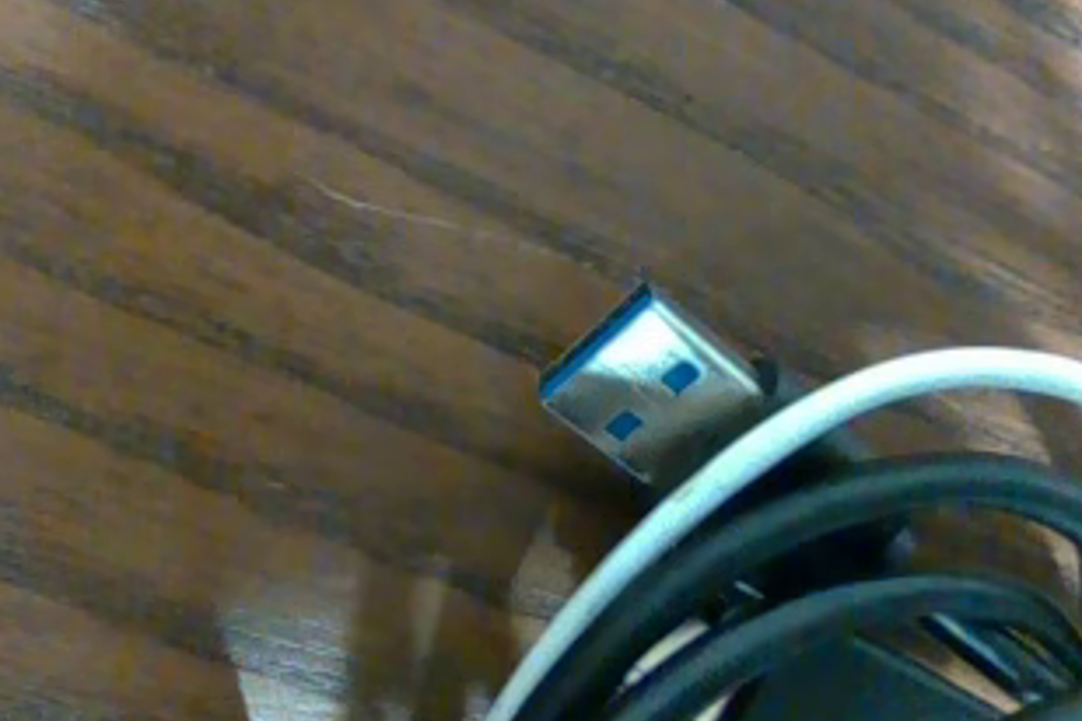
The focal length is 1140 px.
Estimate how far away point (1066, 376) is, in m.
0.10
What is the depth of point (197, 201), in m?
0.08
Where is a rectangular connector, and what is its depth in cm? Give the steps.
Location: (653, 390)
Opposite edges: (587, 336), (721, 444)
Span in pixels = √((721 - 587)² + (444 - 336)²) = 172 px
True span ≈ 1.4 cm
Depth = focal length · true span / span in pixels = 1140 · 1.4 / 172 = 9.3 cm
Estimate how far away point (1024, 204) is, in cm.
9.8
